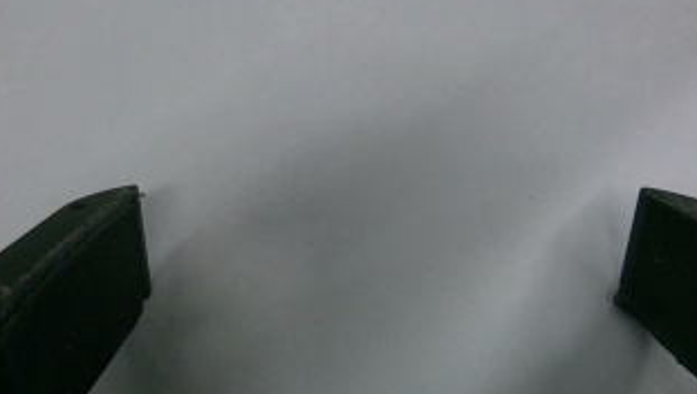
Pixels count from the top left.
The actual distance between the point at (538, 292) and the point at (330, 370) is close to 4.7 cm.
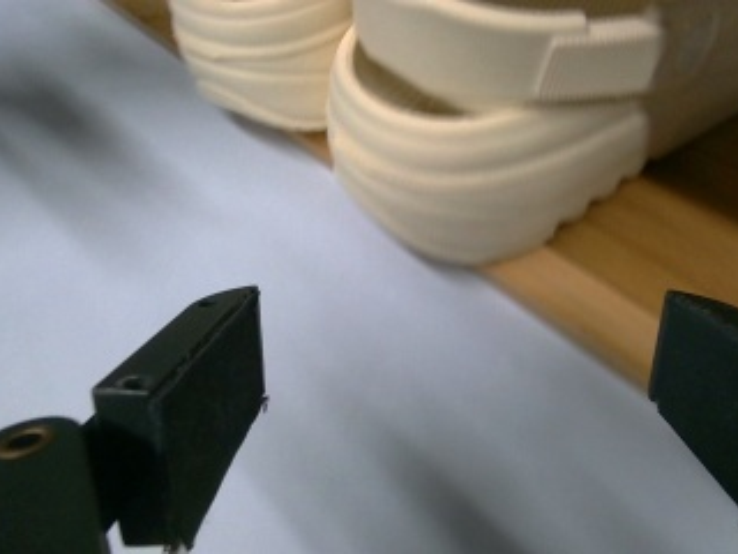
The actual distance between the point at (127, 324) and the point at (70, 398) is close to 2.9 cm.
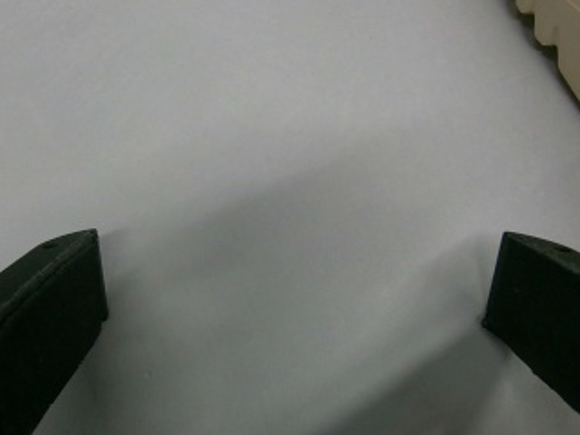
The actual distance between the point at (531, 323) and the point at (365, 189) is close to 5.4 cm.
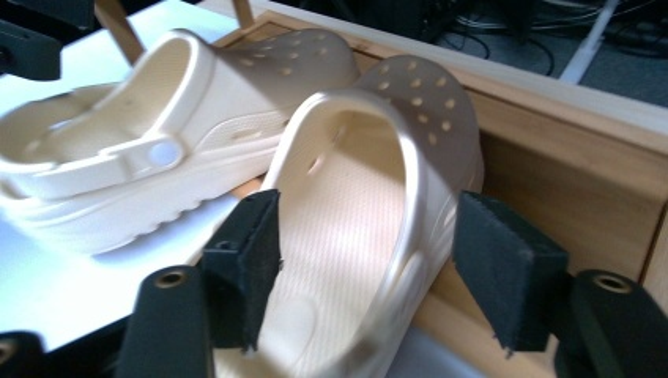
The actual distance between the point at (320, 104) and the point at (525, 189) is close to 15.7 cm.
